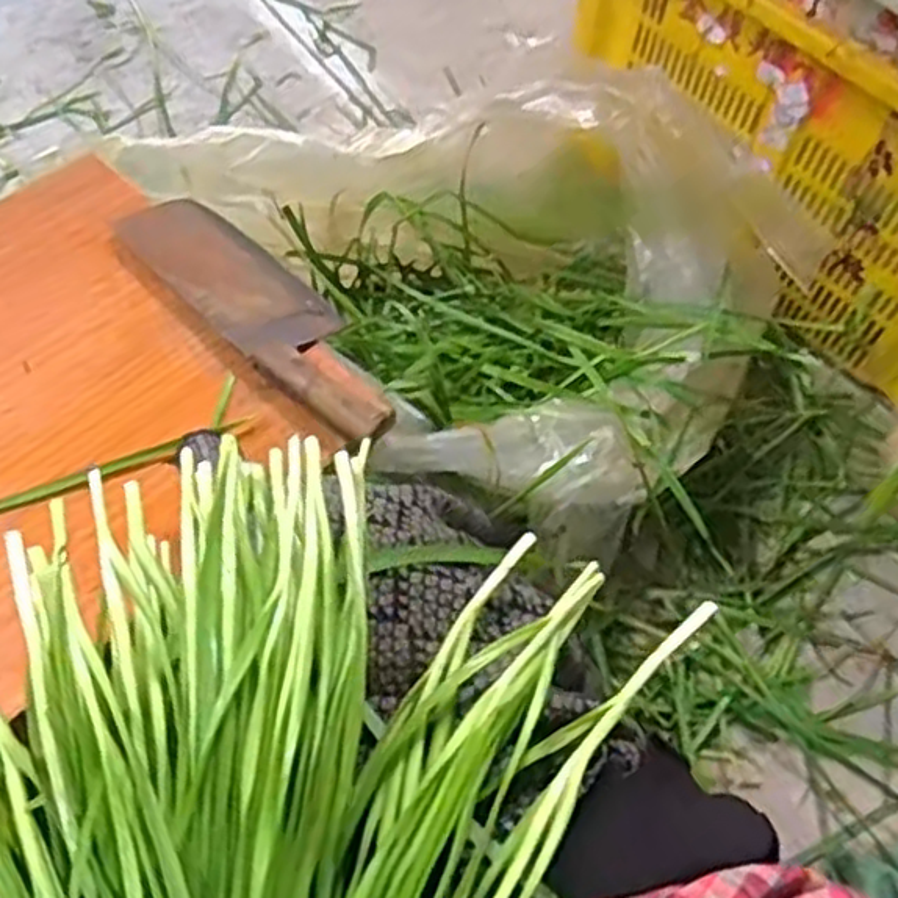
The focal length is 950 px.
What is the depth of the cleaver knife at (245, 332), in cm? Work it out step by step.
Opposite edges: (133, 212), (390, 426)
Physical size parallel to the image plane ~ 24.7 cm
Size in the image = sqrt((390 - 133)**2 + (426 - 212)**2) = 334 px
Depth = focal length * physical size / size in the image = 950 * 24.7 / 334 = 70.3 cm
